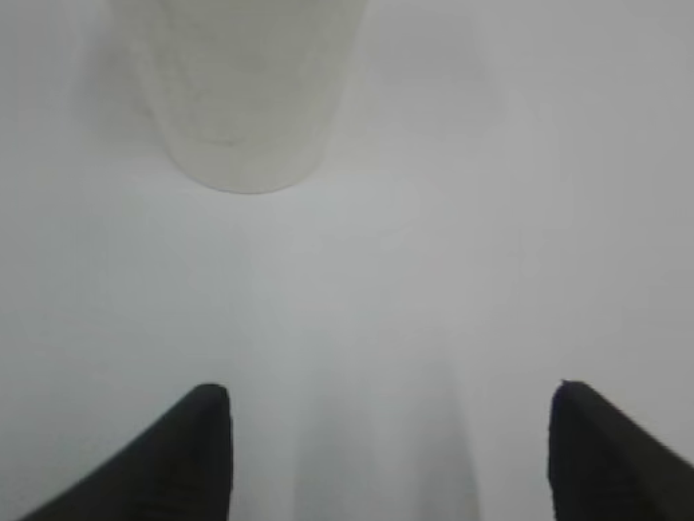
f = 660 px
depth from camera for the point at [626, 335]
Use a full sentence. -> The distance between the lens and the point at [626, 335] is 18.6 centimeters.
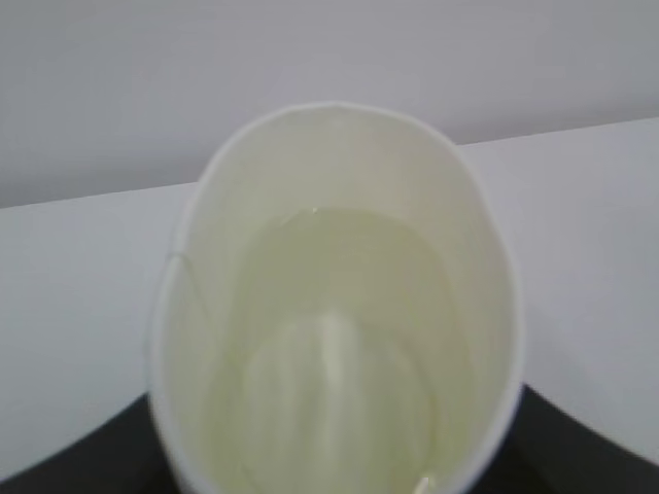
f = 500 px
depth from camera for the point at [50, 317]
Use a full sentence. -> The distance between the lens and the point at [50, 317] is 26.2 centimeters.
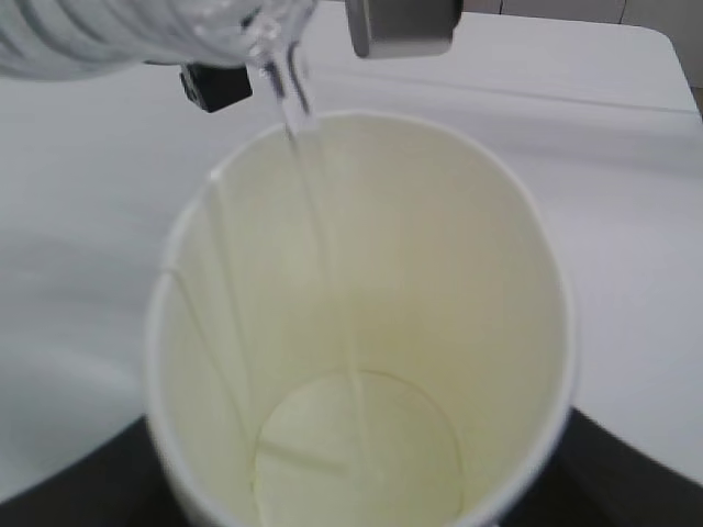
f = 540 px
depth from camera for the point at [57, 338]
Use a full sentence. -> The distance between the lens and the point at [57, 338] is 22.4 centimeters.
